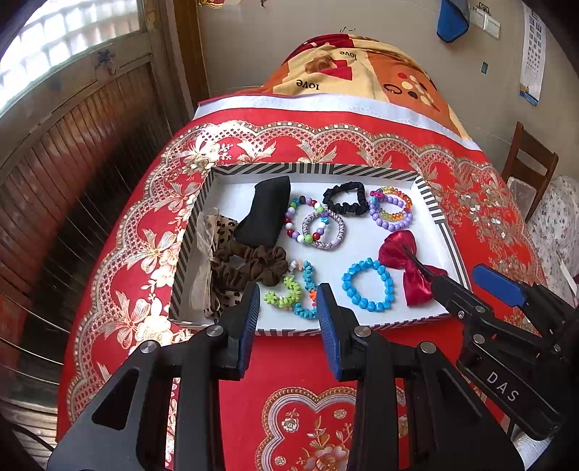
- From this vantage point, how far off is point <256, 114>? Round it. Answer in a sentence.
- It's 15 inches away.
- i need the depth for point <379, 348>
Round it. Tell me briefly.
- Depth: 3 inches.
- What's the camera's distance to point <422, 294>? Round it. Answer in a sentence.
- I'd say 8 inches.
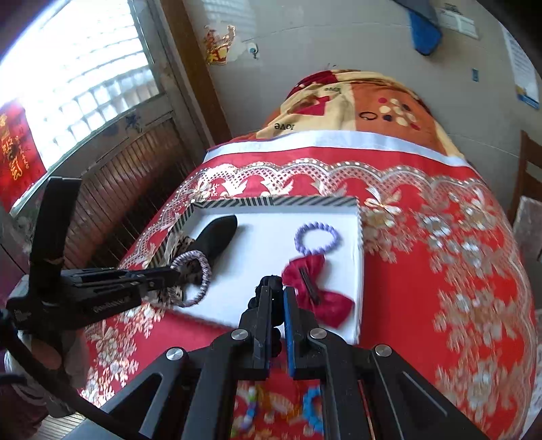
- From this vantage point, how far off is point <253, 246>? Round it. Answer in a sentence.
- It's 13 inches away.
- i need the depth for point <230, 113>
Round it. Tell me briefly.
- Depth: 30 inches.
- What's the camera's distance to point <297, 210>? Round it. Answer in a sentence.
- I'd say 14 inches.
